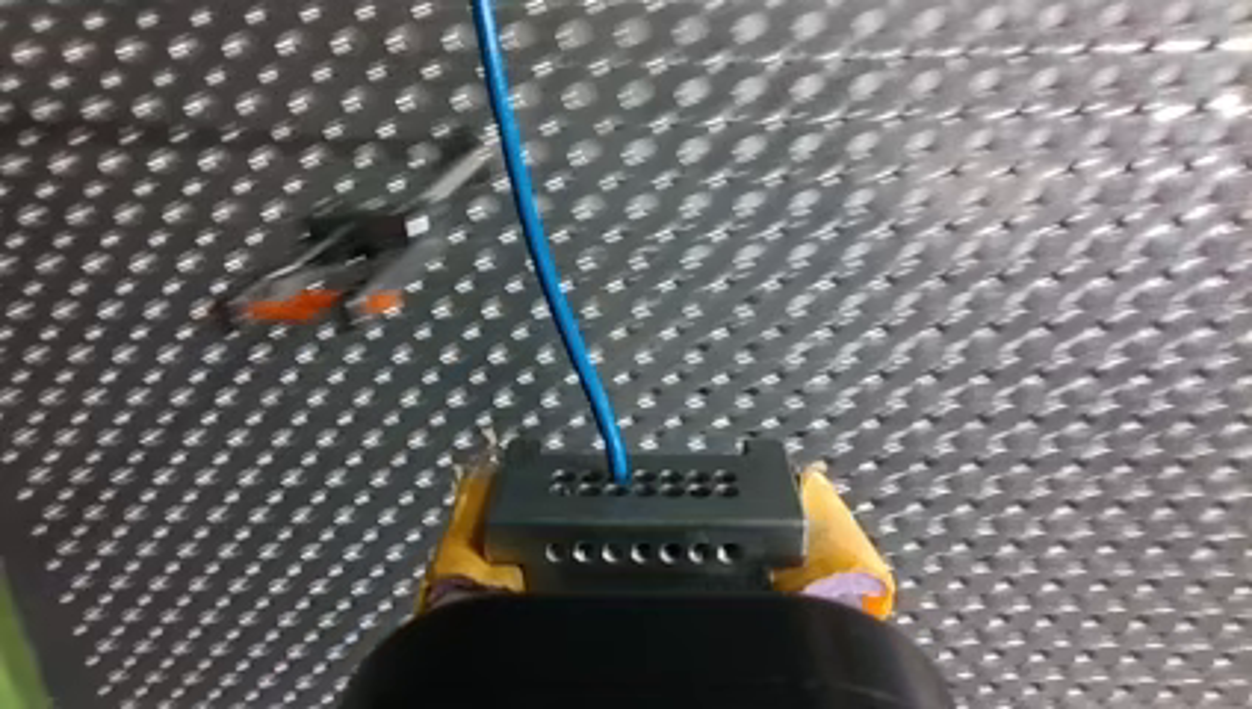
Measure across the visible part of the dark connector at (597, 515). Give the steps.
Physical span: about 4.1 cm
Edges: (485, 514), (801, 518)
Span in pixels = sqrt((801 - 485)^2 + (518 - 514)^2) = 316 px
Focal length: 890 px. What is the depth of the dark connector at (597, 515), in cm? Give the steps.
Distance = focal length * physical span / span in pixels = 890 * 4.1 / 316 = 11.5 cm
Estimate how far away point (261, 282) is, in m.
0.19
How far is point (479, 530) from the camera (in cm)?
12.2
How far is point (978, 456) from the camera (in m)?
0.36
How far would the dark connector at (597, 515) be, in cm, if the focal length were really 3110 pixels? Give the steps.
Distance = focal length * physical span / span in pixels = 3110 * 4.1 / 316 = 40.4 cm
